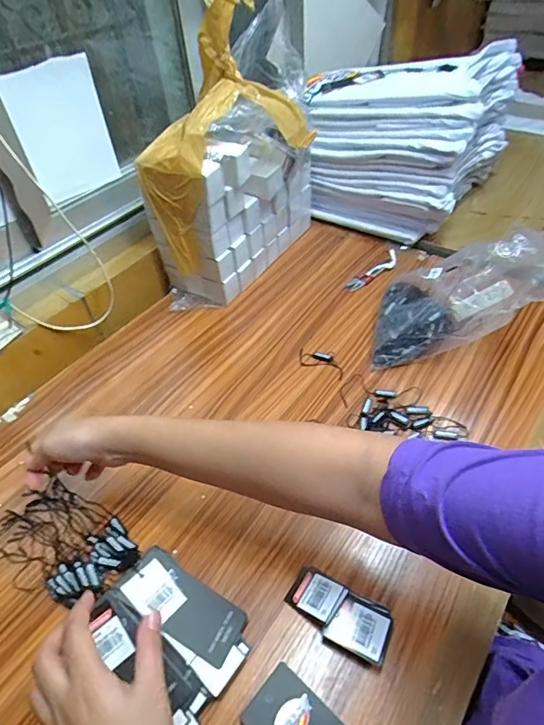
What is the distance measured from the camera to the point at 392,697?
1.209 ft

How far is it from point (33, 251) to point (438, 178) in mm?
628

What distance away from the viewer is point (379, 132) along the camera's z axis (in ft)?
2.406

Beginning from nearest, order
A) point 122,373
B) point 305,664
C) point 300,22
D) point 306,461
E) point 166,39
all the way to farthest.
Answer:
1. point 306,461
2. point 305,664
3. point 122,373
4. point 166,39
5. point 300,22

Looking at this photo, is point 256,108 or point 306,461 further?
point 256,108

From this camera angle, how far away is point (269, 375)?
2.057ft

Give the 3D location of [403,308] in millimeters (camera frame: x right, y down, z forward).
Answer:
(188, -77, 640)

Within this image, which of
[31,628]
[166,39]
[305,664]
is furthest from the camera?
[166,39]

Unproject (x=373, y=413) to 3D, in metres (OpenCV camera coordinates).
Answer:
(0.128, 0.064, 0.564)

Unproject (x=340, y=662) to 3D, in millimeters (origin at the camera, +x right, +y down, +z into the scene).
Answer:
(60, 260, 389)

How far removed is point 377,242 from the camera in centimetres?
82.8

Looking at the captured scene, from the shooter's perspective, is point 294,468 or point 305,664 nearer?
point 294,468

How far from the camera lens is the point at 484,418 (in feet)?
1.822

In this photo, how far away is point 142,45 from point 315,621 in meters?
0.860

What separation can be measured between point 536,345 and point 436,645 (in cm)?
43.4

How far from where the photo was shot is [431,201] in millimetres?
727

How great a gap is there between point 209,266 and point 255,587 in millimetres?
453

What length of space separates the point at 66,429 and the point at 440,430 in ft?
1.351

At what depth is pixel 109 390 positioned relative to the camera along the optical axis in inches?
24.72

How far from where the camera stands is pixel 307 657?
392mm

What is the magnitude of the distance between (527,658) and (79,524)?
0.484m

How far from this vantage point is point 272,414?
0.587m

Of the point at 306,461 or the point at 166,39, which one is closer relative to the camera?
the point at 306,461
